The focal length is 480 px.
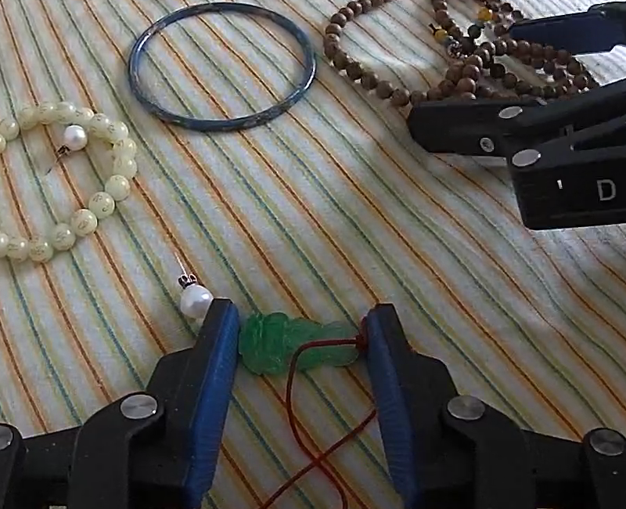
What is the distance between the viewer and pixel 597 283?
5.52 inches

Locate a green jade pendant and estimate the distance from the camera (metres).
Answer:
[288,341], 0.121 metres

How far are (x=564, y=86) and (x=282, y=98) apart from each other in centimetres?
12.2

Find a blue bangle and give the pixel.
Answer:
[222, 66]

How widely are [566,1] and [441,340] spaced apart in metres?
0.226

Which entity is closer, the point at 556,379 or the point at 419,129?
the point at 556,379

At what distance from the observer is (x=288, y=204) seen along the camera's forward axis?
0.465 ft

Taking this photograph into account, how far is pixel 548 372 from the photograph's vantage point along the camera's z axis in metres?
0.125

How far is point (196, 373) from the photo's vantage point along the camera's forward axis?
9.0 centimetres

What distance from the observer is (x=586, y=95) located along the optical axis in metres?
0.113

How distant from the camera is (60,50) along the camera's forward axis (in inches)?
6.39

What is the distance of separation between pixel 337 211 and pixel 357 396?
55 millimetres

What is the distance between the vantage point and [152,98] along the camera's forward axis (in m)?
0.155

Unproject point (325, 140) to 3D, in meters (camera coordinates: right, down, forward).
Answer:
(0.004, -0.037, 0.155)

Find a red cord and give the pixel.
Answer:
(288, 492)

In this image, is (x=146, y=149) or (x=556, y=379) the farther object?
(x=146, y=149)

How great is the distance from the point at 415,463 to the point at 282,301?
0.218 feet

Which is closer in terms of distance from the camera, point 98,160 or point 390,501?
point 390,501

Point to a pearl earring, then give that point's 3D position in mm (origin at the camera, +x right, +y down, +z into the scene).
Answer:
[192, 299], at (-31, 12, 124)

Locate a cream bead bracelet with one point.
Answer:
[46, 182]

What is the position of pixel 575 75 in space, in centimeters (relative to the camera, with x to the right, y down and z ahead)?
(11.9, -7.6, 18.3)

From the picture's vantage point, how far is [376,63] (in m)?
0.174
